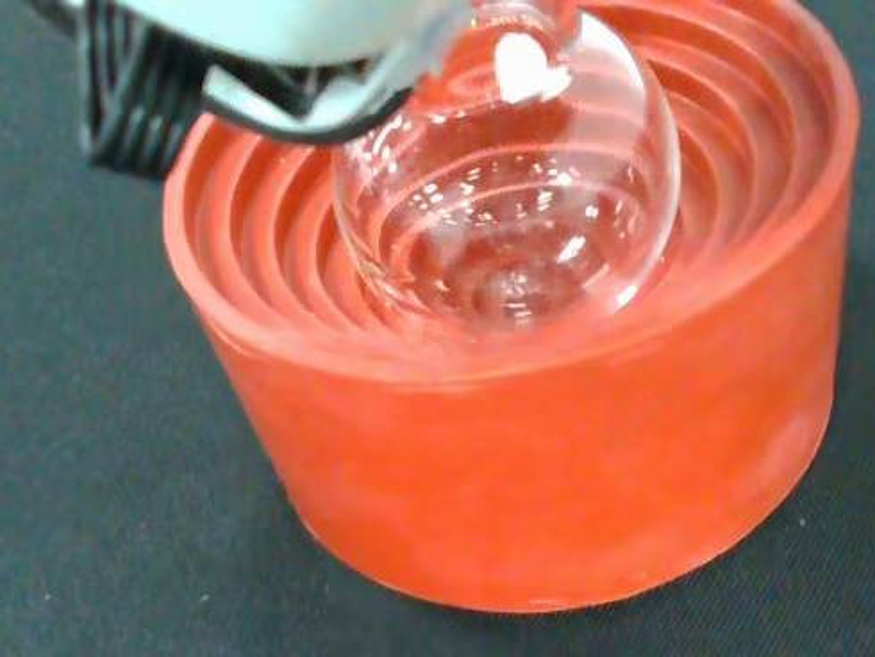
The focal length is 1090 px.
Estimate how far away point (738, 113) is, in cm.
15.5
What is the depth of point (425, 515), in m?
0.142
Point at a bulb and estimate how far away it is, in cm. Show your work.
Location: (508, 204)
Edges: (334, 167), (679, 167)
Span in pixels = 679 - 334 = 345 px
Physical span ~ 4.8 cm
Distance = focal length * physical span / span in pixels = 1090 * 4.8 / 345 = 15.2 cm
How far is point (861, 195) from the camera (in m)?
0.202
